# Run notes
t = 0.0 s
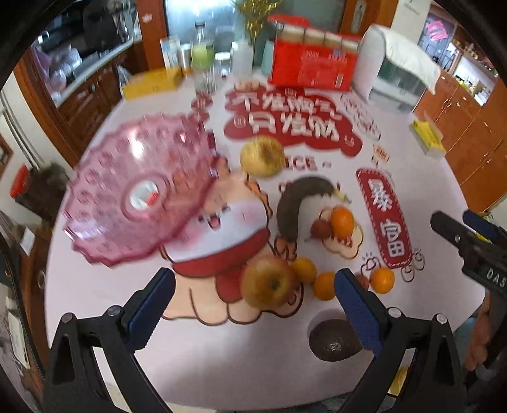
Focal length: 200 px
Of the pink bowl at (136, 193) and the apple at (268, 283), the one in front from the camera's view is the apple.
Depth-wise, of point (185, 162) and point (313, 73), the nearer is point (185, 162).
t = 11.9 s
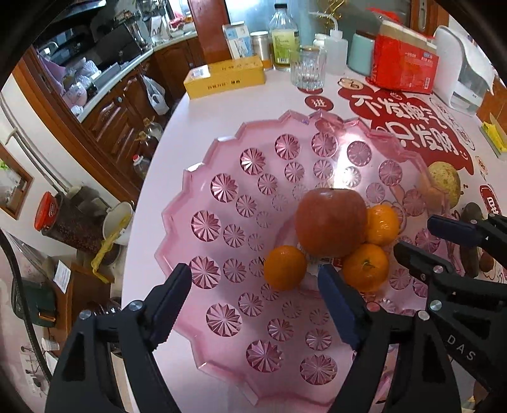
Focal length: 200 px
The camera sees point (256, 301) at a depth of 16 cm.
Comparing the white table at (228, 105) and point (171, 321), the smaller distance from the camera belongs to point (171, 321).
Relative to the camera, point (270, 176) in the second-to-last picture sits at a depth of 33 cm.
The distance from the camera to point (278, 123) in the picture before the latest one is 40 cm.
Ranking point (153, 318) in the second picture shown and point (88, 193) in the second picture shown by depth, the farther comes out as point (88, 193) in the second picture shown.
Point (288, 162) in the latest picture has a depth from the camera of 21 cm.
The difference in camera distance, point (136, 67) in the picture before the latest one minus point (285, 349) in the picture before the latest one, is 113 cm.
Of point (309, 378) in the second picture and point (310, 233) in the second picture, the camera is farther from point (310, 233) in the second picture.
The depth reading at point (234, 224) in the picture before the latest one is 29 cm.
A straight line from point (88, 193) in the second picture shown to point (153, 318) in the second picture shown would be 126 cm long.
